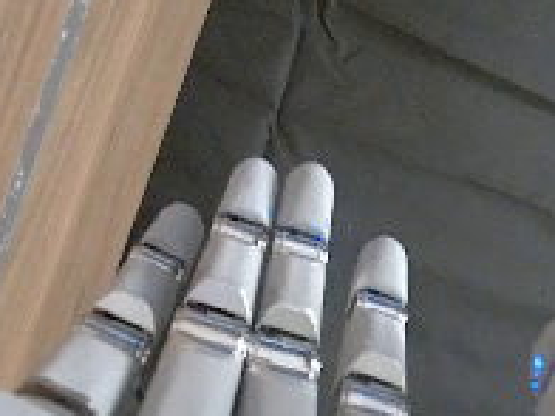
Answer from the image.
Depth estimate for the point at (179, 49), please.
19.8 inches
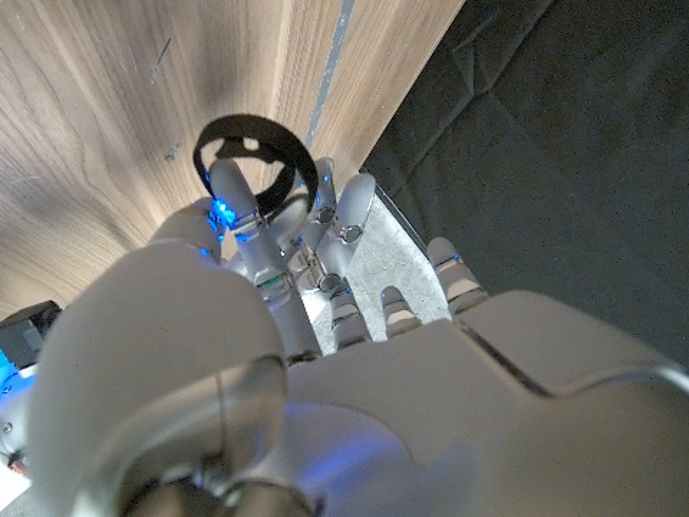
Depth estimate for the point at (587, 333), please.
2.7 inches
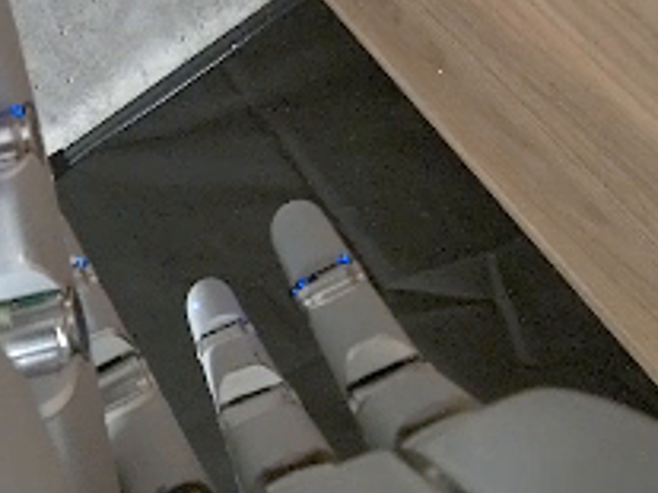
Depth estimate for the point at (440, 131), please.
25.7 inches
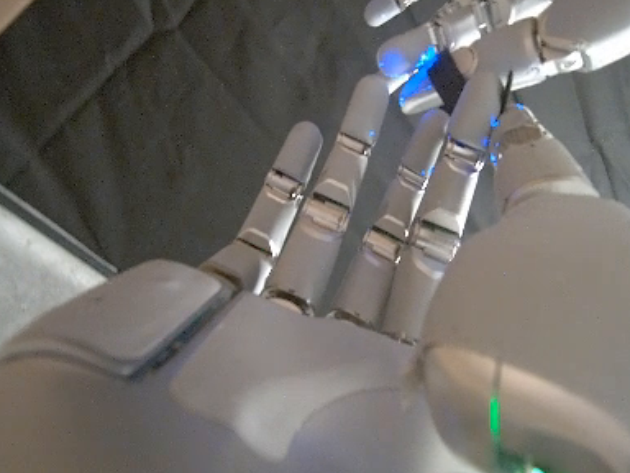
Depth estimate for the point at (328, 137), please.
24.5 inches
